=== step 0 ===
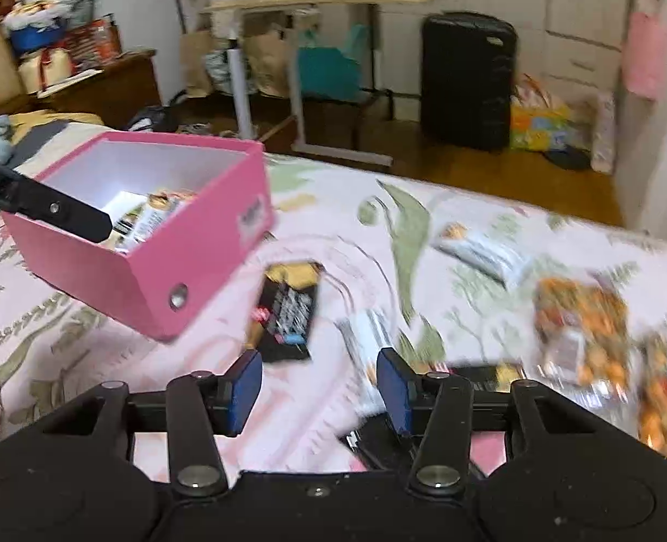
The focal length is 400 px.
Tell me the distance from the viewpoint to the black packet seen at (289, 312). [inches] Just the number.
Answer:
14.0
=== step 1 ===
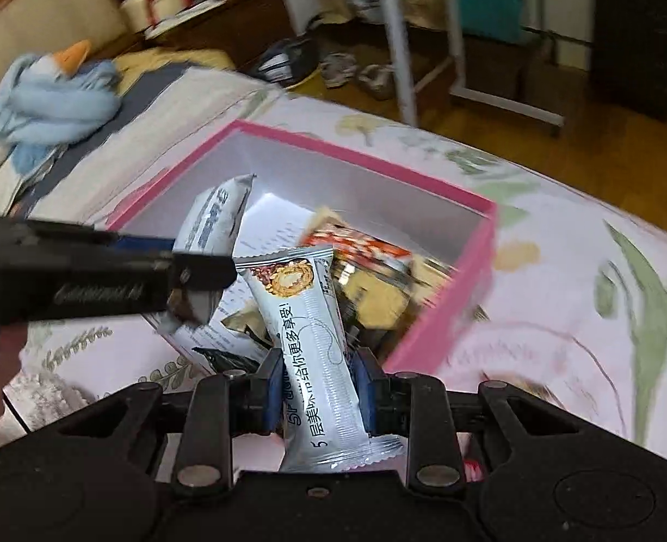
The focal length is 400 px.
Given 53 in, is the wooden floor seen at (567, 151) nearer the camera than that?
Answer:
Yep
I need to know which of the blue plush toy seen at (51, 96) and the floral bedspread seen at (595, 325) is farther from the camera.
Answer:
blue plush toy
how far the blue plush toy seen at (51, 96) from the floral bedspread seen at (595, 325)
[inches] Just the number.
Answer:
40.0
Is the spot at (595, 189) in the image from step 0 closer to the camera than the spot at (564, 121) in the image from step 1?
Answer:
Nope
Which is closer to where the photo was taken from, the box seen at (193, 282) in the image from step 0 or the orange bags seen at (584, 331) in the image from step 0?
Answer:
orange bags
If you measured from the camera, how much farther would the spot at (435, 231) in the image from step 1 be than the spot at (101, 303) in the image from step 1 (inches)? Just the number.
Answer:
7.9
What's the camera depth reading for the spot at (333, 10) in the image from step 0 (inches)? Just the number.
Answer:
61.4
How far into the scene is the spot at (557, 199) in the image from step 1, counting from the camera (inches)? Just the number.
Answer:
14.9
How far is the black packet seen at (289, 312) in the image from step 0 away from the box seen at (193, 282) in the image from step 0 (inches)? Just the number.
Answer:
3.7
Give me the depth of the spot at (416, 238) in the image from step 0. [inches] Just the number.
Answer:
17.4
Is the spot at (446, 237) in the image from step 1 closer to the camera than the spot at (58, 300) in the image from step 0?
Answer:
Yep
